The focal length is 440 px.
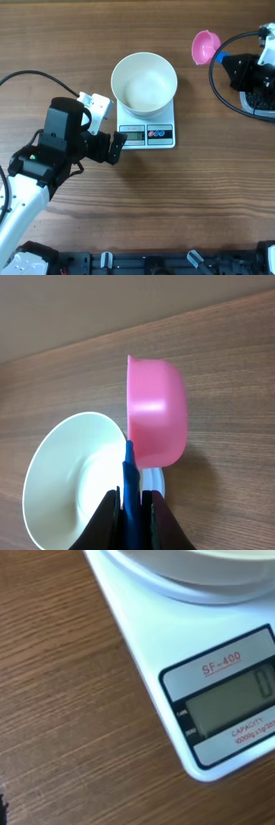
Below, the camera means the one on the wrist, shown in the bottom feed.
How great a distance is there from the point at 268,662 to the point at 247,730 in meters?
0.04

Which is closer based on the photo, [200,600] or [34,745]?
[200,600]

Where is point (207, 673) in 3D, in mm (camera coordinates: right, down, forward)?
(37, -7, 225)

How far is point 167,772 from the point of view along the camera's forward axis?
238mm

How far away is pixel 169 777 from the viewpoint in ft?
0.78

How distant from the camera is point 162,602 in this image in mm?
229

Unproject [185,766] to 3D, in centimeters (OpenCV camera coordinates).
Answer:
(2.5, 4.0, 22.3)

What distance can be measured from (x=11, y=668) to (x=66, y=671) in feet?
0.09

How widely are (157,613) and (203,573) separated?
5.9 cm

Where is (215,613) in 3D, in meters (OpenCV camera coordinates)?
(0.042, -0.039, 0.229)

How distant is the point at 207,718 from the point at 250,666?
0.04 m

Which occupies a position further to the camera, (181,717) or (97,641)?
(97,641)

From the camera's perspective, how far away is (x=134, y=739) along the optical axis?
0.24 meters

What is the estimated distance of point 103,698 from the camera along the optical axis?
9.64 inches

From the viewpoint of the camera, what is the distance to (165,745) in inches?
9.47

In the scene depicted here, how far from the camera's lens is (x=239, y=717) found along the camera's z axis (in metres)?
0.22

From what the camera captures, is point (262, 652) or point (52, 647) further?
point (52, 647)

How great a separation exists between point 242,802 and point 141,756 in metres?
0.06

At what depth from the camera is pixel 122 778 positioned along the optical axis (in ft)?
0.78

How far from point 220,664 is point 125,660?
0.06 metres

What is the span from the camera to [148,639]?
0.23 m
